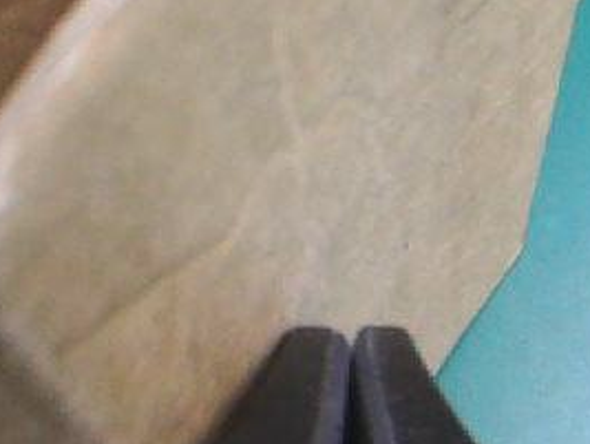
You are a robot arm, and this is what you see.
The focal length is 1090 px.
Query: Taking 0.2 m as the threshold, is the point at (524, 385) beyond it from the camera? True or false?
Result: True
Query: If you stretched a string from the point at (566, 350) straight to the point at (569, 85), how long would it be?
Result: 0.065 m
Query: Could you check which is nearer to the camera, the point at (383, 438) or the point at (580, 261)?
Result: The point at (383, 438)
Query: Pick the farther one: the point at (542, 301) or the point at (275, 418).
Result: The point at (542, 301)
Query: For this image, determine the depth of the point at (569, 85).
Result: 0.261 m
